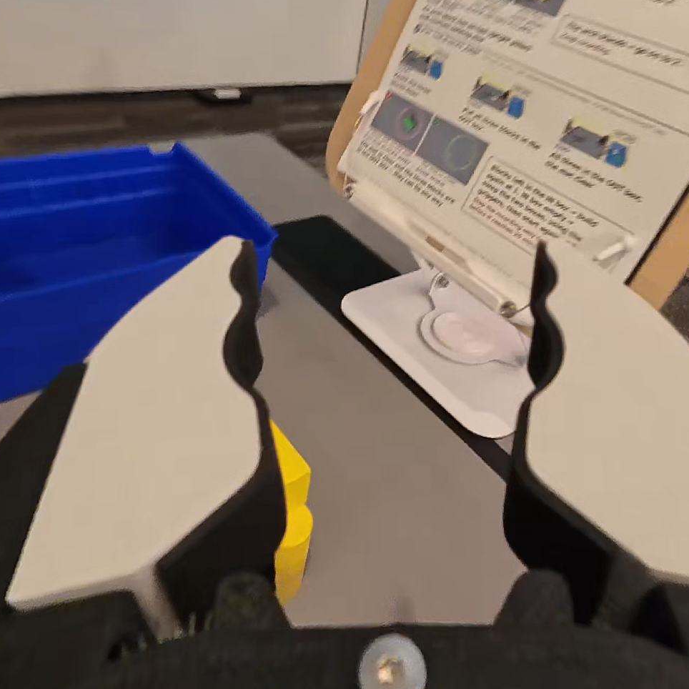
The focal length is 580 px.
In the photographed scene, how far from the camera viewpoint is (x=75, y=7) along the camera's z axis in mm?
2572

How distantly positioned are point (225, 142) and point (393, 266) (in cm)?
38.7

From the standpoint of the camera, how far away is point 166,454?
8.0 cm

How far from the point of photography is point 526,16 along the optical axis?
39.1cm

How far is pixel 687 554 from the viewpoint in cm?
6.4

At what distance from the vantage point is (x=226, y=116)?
298.1 centimetres

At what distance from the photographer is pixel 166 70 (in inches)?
116.32

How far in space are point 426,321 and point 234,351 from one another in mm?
504

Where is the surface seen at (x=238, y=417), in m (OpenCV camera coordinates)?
(-0.014, 0.009, 0.085)

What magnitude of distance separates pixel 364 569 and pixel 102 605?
355mm

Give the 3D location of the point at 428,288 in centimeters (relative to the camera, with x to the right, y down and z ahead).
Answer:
(10.0, -6.9, 64.7)

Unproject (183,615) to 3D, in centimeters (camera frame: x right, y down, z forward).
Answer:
(-1.8, 3.0, 7.3)

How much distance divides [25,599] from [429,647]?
4.2cm

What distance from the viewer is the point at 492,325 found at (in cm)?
60.2

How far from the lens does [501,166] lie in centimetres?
41.1

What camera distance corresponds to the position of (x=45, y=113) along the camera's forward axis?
265.9 cm

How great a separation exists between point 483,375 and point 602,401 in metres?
0.475
